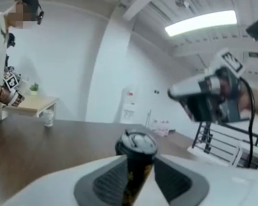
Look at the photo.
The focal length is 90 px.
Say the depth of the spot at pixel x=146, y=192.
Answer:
20 cm
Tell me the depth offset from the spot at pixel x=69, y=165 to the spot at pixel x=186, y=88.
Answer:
-11 cm
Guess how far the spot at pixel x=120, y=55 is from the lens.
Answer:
169 cm
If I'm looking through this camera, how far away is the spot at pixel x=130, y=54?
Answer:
197 cm
